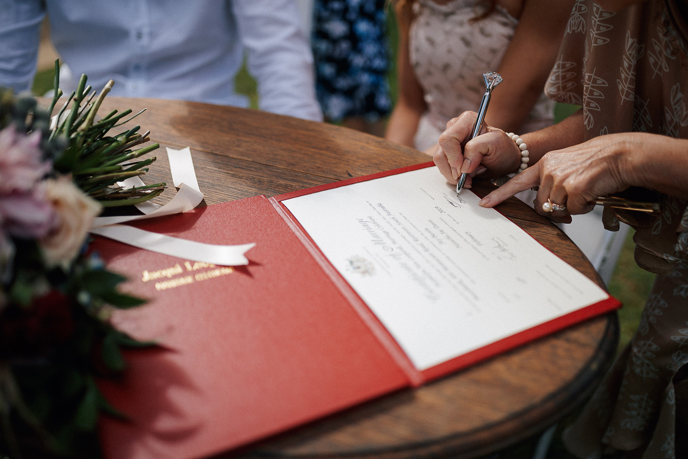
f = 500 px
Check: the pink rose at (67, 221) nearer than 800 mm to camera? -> yes
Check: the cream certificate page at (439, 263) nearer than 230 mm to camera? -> no
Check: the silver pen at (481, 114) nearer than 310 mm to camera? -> no
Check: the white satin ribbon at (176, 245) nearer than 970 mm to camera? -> yes
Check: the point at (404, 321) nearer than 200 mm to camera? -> no
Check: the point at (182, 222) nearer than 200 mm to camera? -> no
